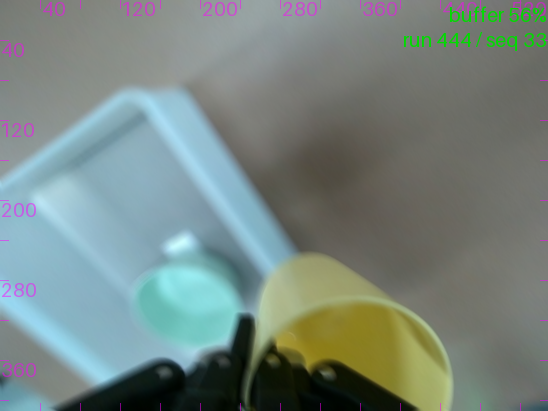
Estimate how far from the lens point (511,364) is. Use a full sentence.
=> In camera coordinates, point (511,364) has a depth of 0.436 meters.
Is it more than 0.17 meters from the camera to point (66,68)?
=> Yes
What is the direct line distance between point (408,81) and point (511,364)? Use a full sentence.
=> The vector from point (408,81) to point (511,364) has a length of 0.400 meters.
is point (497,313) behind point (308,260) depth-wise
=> Yes
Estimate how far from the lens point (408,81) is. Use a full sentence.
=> Looking through the camera, point (408,81) is about 0.291 meters away.
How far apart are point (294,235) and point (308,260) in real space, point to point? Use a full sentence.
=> Taking depth into account, point (294,235) and point (308,260) are 0.182 meters apart.
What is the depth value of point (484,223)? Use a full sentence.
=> Relative to the camera, point (484,223) sits at a depth of 0.352 meters.
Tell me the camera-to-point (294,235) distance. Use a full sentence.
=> The estimated depth of point (294,235) from the camera is 0.366 meters.
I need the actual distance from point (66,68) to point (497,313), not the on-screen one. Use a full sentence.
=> From point (66,68) to point (497,313) it is 0.540 meters.
